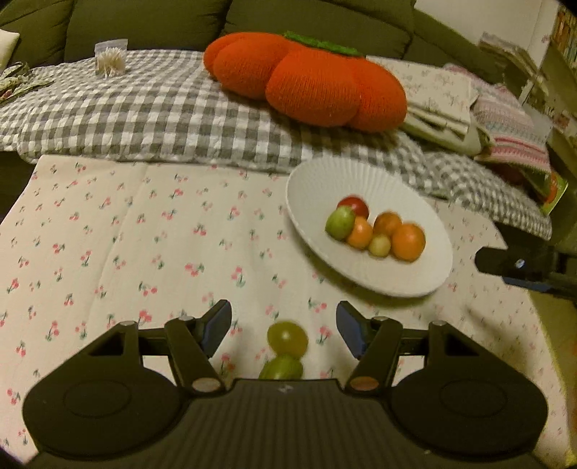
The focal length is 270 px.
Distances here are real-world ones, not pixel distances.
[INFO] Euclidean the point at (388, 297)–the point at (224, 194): 8.4 inches
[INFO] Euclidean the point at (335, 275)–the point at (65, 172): 14.3 inches
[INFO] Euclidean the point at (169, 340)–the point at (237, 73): 13.5 inches
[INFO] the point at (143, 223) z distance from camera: 9.8 inches
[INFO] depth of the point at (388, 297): 10.2 inches
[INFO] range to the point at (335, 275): 10.3 inches
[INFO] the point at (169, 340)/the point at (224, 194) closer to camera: the point at (169, 340)
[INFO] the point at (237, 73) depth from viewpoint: 12.0 inches
